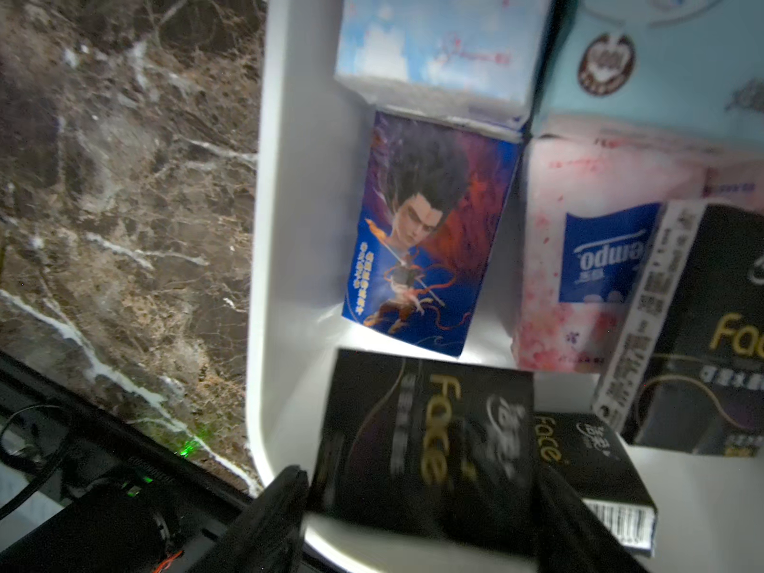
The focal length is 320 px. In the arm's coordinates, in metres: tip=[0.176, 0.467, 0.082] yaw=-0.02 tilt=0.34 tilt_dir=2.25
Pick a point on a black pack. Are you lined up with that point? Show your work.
Black pack: at (420, 426)
Spot straight below the gripper: (414, 476)
Offset right in the image ≈ 0.004 m
Offset up in the image ≈ 0.022 m
Image right, in the arm's axes = (cos(yaw), sin(yaw)) = (cos(-0.02), sin(-0.02)) = (1.000, -0.020)
Image up, in the arm's axes = (-sin(yaw), cos(yaw)) = (0.020, 1.000)
Move = offset right × image right + offset up × image up = 0.004 × (1.000, -0.020) + 0.022 × (0.020, 1.000) = (0.004, 0.022) m
Target = tip + move = (0.176, 0.467) + (0.004, 0.022) = (0.180, 0.489) m
Length of the move = √(0.004² + 0.022²) = 0.022 m
Lined up (within 0.02 m)? 0.022 ≥ 0.02, so no
